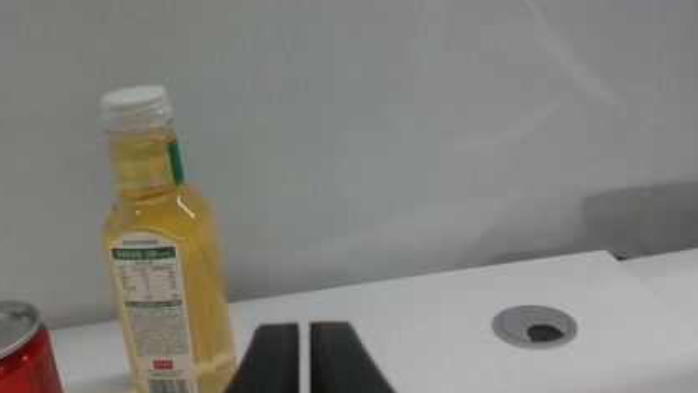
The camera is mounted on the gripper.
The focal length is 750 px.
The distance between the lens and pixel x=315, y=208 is 61.8 centimetres.
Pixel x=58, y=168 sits 55.9 centimetres from the camera.
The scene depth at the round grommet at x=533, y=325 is 54.2 centimetres.
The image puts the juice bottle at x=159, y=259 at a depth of 42.6 centimetres.
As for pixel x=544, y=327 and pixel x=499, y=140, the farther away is pixel x=499, y=140.
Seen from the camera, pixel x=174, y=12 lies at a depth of 53.8 centimetres.
